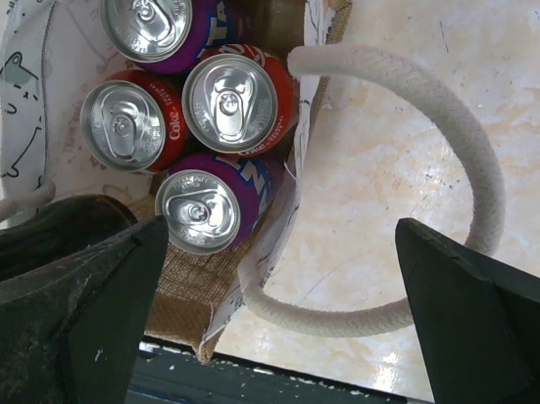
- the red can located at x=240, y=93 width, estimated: 6.0 cm.
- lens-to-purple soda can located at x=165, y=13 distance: 20.3 cm.
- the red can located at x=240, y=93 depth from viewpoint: 20.7 cm.
